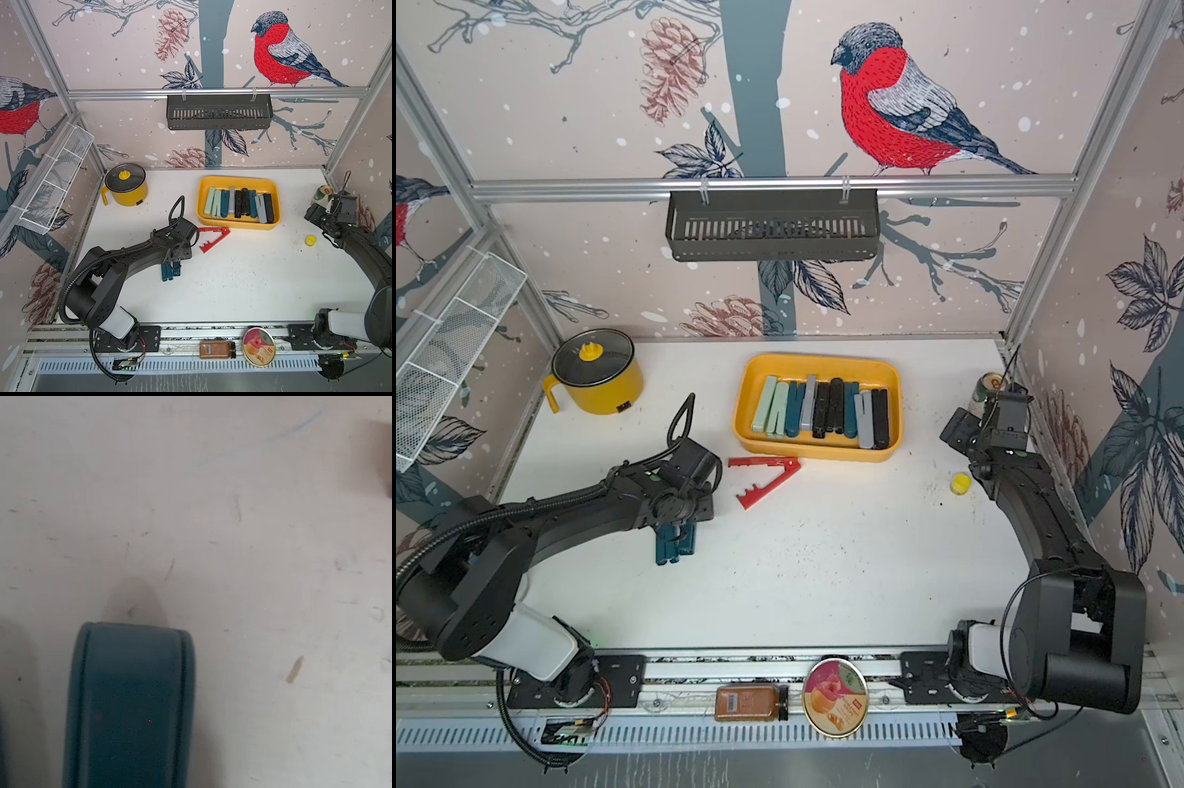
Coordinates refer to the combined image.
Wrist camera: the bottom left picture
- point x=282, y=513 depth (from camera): 11.3 centimetres.
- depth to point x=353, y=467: 11.7 centimetres.
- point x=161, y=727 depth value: 7.4 centimetres.
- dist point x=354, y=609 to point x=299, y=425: 5.2 centimetres.
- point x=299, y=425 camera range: 11.6 centimetres.
